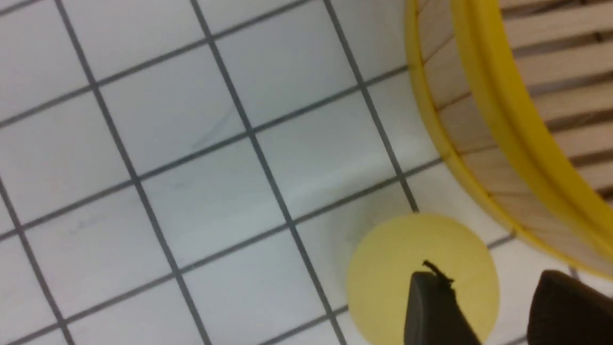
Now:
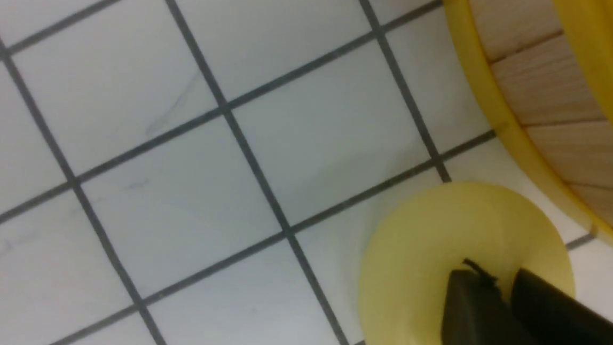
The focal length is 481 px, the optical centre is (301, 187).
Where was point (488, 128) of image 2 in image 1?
[437, 156]
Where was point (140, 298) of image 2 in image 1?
[177, 268]
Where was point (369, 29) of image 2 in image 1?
[355, 83]
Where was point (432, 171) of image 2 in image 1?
[397, 184]
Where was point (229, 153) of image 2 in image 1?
[251, 164]
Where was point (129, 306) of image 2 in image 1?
[169, 273]
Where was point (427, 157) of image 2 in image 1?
[394, 174]
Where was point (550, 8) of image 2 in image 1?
[465, 77]
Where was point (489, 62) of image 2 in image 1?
[436, 110]
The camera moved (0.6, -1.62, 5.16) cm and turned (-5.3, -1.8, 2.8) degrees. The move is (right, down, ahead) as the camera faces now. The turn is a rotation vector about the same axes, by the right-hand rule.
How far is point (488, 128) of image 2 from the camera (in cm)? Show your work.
Same point in image 1: (437, 156)
Lens distortion: small
Without the rotation = (437, 156) rotated by (5.3, 1.8, -2.8) degrees = (452, 103)
Parallax in x = 452 - 488 = -36 px
Pixels from centre = 452 - 301 = 151 px
Depth = (focal length * move right - pixels from centre * move ahead) / parallax = (481 * 0.6 - 151 * 5.16) / (-36) = (288.6 - 779.16) / (-36) = -490.56 / (-36) = 13.6 cm
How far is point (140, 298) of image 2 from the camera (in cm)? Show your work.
Same point in image 1: (177, 268)
Lens distortion: small
Without the rotation = (177, 268) rotated by (5.3, 1.8, -2.8) degrees = (197, 228)
Parallax in y = 228 - 298 = -70 px
Pixels from centre = 228 - 187 = 41 px
Depth = (focal length * move down - pixels from centre * move ahead) / parallax = (481 * (-1.62) - 41 * 5.16) / (-70) = (-779.22 - 211.56) / (-70) = -990.78 / (-70) = 14.2 cm
